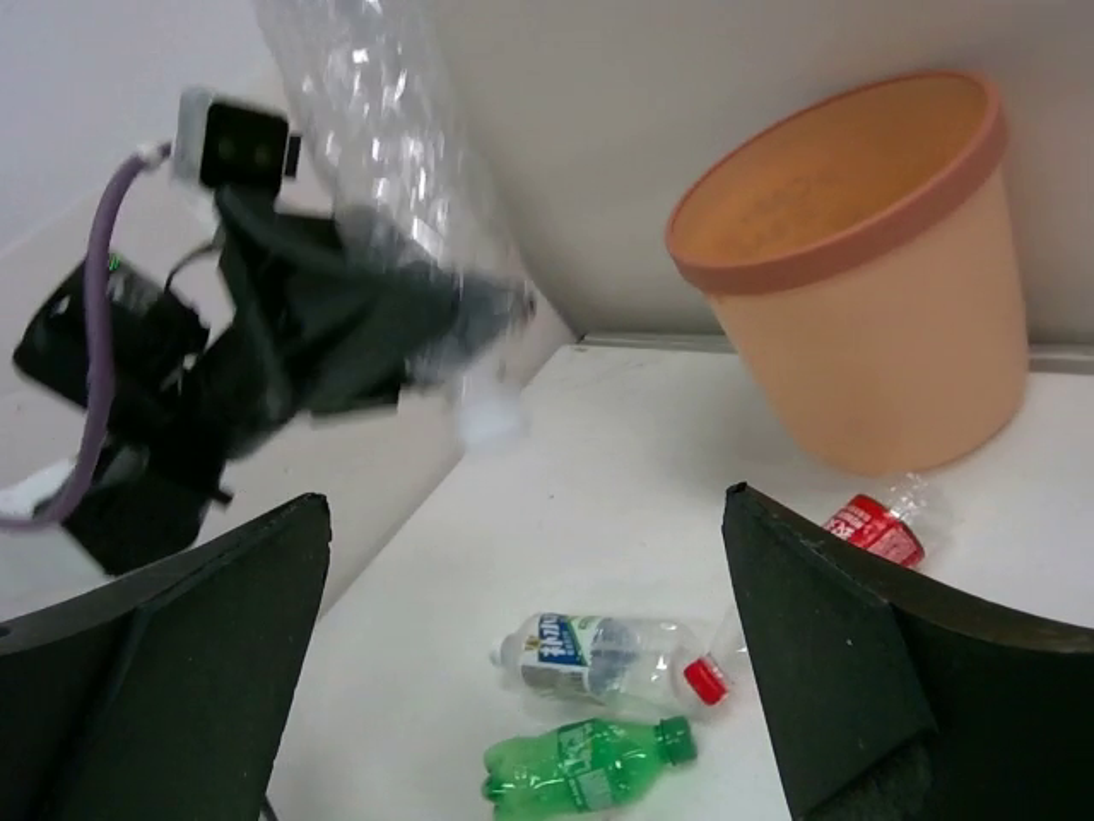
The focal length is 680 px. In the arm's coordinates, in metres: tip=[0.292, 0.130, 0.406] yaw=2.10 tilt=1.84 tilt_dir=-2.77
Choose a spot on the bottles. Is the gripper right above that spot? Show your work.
Bottles: at (587, 761)
Going straight down, the gripper lands: below the picture
Gap right in the picture ≈ -0.158 m
Gap up in the picture ≈ 0.155 m
Picture right, in the arm's axes = (cos(yaw), sin(yaw)) = (cos(2.10), sin(2.10)) = (-0.505, 0.863)
Picture up, in the arm's axes = (-sin(yaw), cos(yaw)) = (-0.863, -0.505)
Move = gap right × picture right + gap up × picture up = -0.158 × (-0.505, 0.863) + 0.155 × (-0.863, -0.505) = (-0.054, -0.215) m
Goal = tip + move = (0.292, 0.130) + (-0.054, -0.215) = (0.238, -0.085) m
Distance to move = √((-0.054)² + (-0.215)²) = 0.222 m
Lined up (within 0.02 m)? 0.222 ≥ 0.02, so no
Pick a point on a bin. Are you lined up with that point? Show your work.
Bin: at (865, 257)
Going straight down, the gripper lands: below the picture
Gap right in the picture ≈ 0.151 m
Gap up in the picture ≈ 0.287 m
Picture right, in the arm's axes = (cos(yaw), sin(yaw)) = (cos(2.10), sin(2.10)) = (-0.505, 0.863)
Picture up, in the arm's axes = (-sin(yaw), cos(yaw)) = (-0.863, -0.505)
Move = gap right × picture right + gap up × picture up = 0.151 × (-0.505, 0.863) + 0.287 × (-0.863, -0.505) = (-0.324, -0.015) m
Goal = tip + move = (0.292, 0.130) + (-0.324, -0.015) = (-0.032, 0.115) m
Distance to move = √((-0.324)² + (-0.015)²) = 0.324 m
Lined up (within 0.02 m)? 0.324 ≥ 0.02, so no
